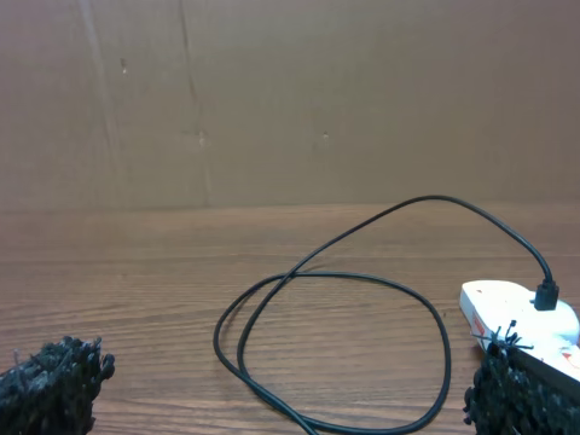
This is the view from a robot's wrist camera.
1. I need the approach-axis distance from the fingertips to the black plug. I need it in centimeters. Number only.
16.6
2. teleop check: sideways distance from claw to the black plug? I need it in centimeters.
right: 18.7
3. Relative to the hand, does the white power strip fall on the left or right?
right
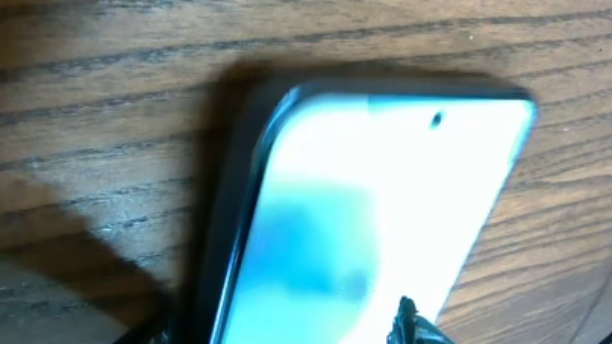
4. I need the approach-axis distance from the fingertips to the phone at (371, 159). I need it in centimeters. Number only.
1.1
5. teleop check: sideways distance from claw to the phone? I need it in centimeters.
right: 1.6
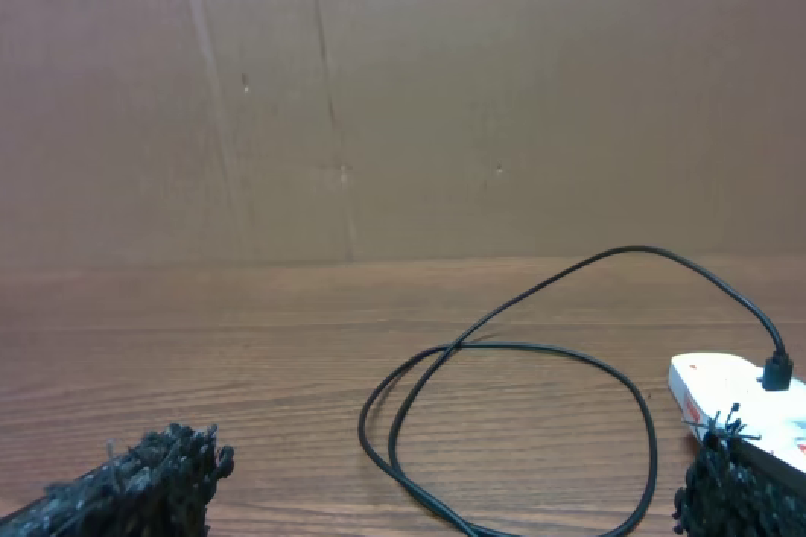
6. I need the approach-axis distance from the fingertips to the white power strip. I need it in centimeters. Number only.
18.7
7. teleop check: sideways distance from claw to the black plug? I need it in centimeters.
right: 18.6
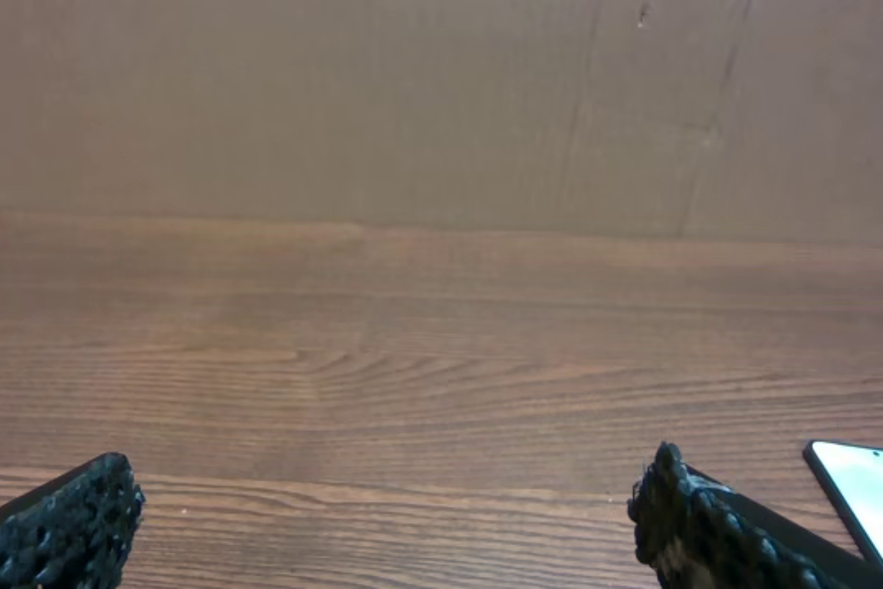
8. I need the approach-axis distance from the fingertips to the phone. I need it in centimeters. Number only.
15.8
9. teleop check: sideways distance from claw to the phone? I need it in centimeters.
right: 27.3
